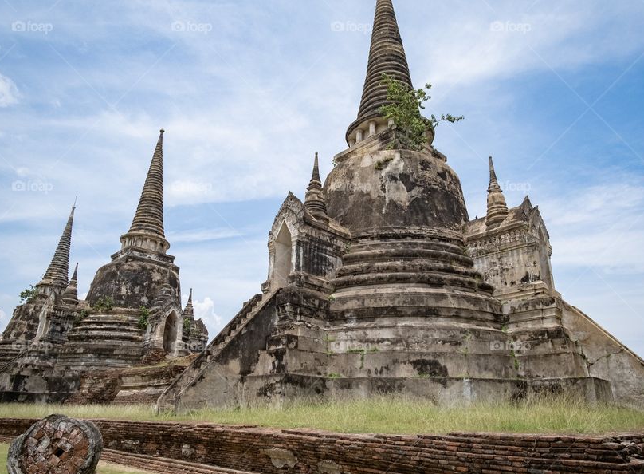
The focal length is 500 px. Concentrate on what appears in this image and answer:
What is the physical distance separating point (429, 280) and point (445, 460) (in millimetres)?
8758

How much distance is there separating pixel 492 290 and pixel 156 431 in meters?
10.5

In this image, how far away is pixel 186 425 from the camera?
9.92 metres

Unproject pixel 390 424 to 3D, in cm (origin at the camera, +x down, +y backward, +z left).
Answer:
(297, -796, -110)

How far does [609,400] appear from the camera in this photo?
12.4 metres

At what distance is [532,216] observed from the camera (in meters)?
15.8

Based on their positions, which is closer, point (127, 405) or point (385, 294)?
point (385, 294)

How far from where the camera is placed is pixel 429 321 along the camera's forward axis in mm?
13678

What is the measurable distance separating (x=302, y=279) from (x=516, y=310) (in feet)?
20.5

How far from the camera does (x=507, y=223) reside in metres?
15.9

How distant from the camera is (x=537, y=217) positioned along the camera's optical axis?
53.1 feet

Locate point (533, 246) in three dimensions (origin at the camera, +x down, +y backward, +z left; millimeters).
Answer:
(302, -15184, -6489)

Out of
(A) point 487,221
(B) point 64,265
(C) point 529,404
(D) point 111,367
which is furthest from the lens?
(B) point 64,265

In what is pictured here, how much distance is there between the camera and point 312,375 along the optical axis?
12940 mm

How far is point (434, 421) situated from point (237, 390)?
7181 millimetres

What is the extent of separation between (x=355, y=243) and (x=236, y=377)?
5903 millimetres

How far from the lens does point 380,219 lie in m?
17.1

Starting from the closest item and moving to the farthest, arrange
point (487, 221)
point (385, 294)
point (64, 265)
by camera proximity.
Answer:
point (385, 294), point (487, 221), point (64, 265)

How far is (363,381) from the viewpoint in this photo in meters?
12.9

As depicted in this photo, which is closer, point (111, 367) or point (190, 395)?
point (190, 395)

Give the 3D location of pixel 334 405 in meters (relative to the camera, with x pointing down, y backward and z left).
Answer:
(3.71, -11.08, -0.28)

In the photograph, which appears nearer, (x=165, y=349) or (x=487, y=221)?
(x=487, y=221)

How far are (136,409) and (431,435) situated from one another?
11.2m
